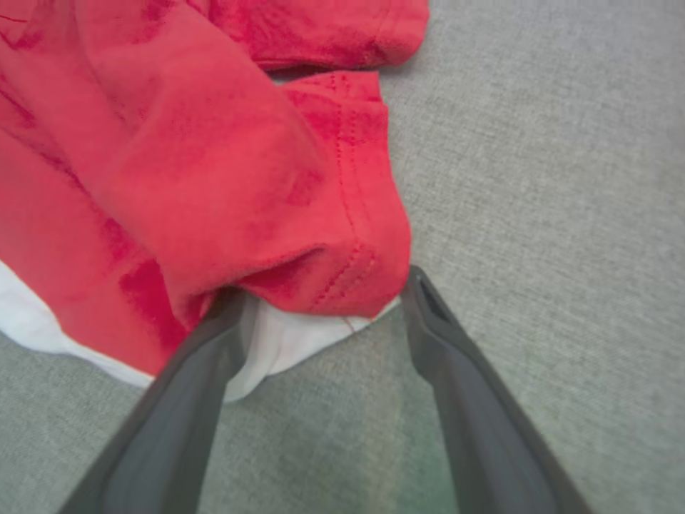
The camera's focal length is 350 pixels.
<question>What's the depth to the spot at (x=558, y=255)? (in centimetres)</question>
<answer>11.5 cm</answer>
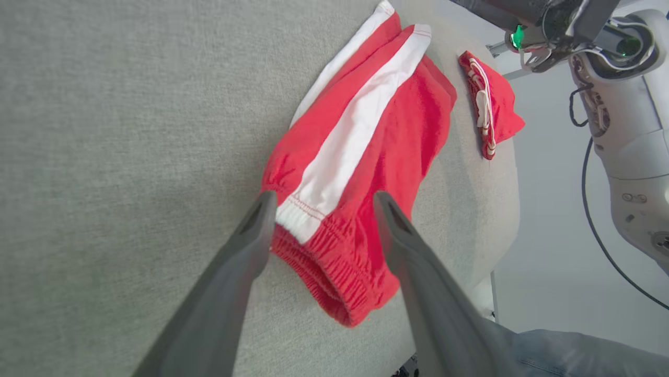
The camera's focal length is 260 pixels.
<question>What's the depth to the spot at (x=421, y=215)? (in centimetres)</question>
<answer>30.2 cm</answer>
